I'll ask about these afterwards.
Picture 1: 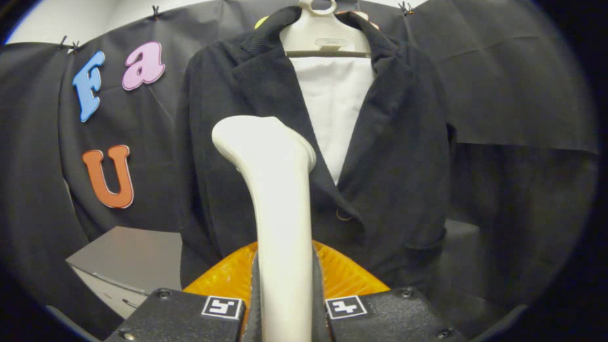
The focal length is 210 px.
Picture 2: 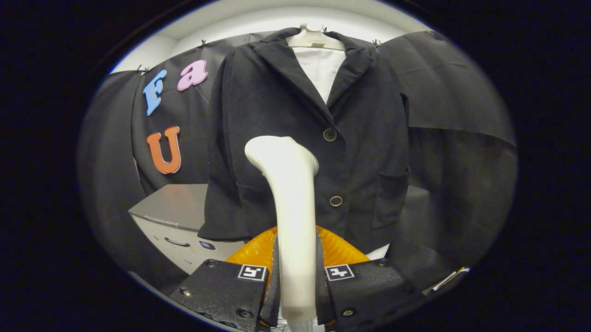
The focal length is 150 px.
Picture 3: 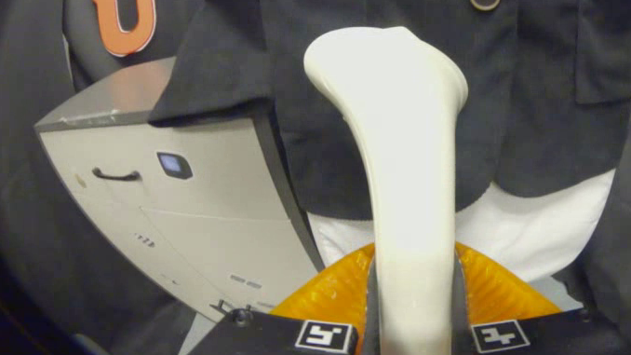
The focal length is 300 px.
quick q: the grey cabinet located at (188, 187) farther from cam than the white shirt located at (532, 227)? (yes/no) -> yes
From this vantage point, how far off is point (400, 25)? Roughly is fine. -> 0.18 metres
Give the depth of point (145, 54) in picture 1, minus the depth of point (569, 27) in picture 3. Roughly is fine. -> 0.36 metres
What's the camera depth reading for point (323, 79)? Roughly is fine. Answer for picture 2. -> 0.22 metres
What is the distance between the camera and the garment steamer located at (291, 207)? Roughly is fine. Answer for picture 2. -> 0.11 metres
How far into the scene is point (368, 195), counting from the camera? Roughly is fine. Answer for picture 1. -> 0.25 metres
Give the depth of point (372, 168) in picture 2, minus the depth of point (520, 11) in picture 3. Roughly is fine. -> 0.10 metres
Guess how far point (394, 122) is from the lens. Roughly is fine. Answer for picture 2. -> 0.24 metres
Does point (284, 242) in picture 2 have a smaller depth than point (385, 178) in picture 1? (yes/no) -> yes
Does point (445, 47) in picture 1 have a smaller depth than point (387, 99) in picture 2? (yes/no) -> no
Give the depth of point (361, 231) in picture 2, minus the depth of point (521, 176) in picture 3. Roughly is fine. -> 0.05 metres
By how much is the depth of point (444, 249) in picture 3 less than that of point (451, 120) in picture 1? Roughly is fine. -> 0.16 metres
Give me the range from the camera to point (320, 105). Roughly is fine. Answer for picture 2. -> 0.20 metres
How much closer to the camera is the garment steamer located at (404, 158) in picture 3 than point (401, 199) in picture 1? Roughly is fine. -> 0.14 metres
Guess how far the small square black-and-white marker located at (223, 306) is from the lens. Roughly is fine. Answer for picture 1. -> 0.06 metres
